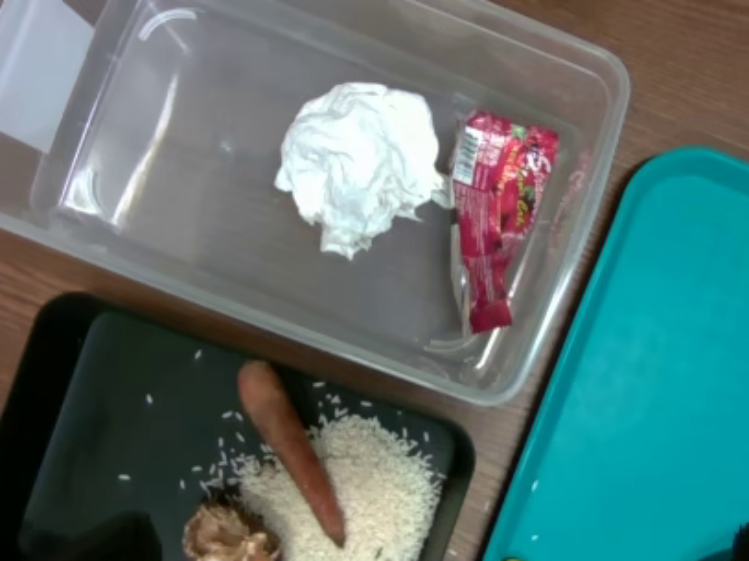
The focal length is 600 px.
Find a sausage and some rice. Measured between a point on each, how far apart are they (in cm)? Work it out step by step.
Sausage: at (267, 405), depth ≈ 35.9 cm
Rice: at (381, 479), depth ≈ 38.4 cm
Offset across the image ≈ 8.3 cm
Depth offset = 38.4 - 35.9 = 2.5 cm
Total distance = sqrt(offset across the image^2 + depth offset^2) = sqrt(8.3^2 + 2.5^2) = 8.7 cm
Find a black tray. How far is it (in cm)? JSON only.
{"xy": [83, 433], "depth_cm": 38.1}
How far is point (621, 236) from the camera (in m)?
0.392
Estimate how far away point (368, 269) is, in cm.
38.6
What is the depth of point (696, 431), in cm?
39.4
